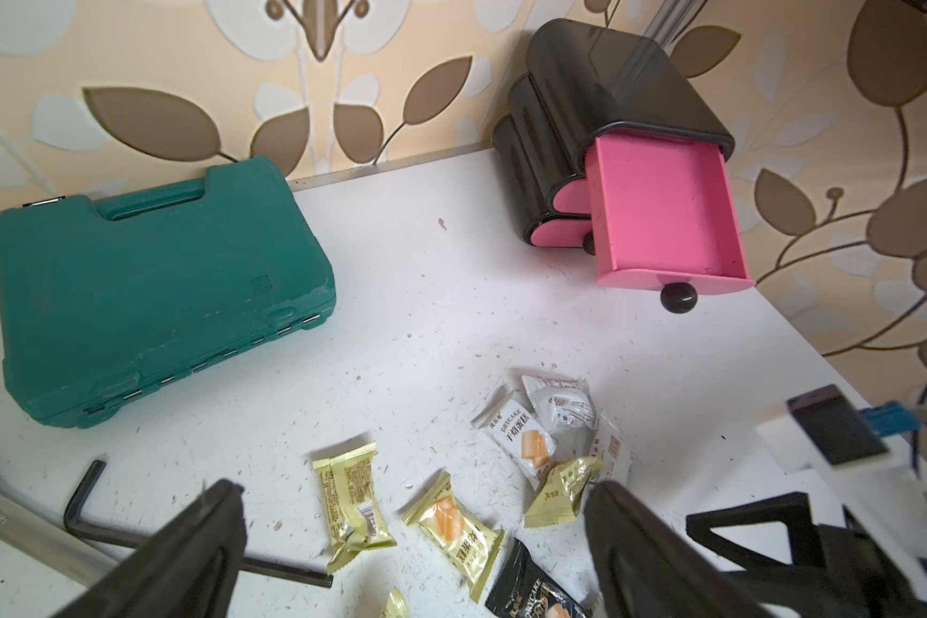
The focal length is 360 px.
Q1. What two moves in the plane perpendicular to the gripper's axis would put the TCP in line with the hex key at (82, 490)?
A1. Left 9.7 inches, down 5.9 inches.

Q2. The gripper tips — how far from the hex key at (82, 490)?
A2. Approximately 12.2 inches.

